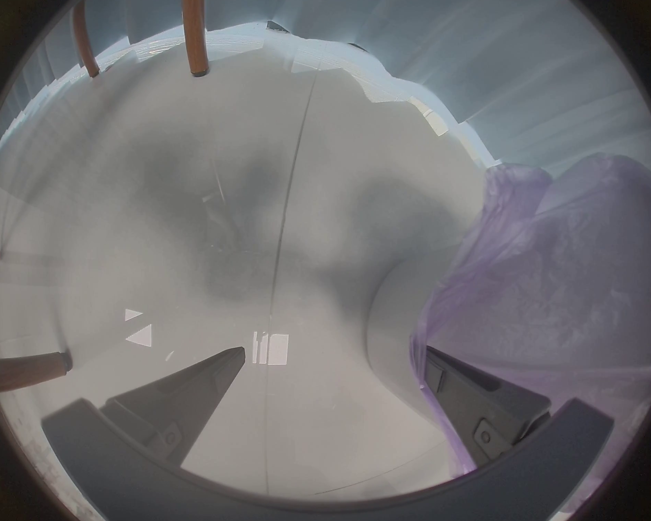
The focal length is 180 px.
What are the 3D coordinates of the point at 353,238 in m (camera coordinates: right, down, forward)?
(0.032, -0.025, 0.201)

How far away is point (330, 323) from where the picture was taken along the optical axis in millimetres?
179

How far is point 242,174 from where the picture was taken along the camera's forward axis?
16.5 cm

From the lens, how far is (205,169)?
0.152 meters

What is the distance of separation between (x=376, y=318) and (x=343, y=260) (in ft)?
0.236

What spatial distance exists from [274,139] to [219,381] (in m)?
0.232

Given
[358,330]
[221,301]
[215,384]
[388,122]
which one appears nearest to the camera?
[215,384]

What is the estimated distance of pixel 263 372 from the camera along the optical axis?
0.149m

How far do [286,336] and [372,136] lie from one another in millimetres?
298

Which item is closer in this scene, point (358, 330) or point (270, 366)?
point (270, 366)

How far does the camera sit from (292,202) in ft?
0.595

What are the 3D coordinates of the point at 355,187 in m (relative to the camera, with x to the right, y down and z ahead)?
(0.037, -0.090, 0.212)

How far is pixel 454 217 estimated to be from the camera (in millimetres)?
286

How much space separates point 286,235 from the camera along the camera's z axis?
175 mm

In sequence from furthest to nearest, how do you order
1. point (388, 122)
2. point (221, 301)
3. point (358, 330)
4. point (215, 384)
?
point (388, 122)
point (358, 330)
point (221, 301)
point (215, 384)

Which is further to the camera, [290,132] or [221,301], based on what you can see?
[290,132]

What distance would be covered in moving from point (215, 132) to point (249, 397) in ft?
0.948

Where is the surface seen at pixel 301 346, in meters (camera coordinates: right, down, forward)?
(-0.024, 0.085, 0.165)

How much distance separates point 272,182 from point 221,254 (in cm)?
9.1

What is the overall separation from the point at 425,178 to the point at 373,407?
358 millimetres

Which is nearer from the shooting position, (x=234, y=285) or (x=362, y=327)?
(x=234, y=285)

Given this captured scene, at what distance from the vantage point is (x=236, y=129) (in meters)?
0.167

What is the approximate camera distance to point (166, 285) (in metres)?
0.129
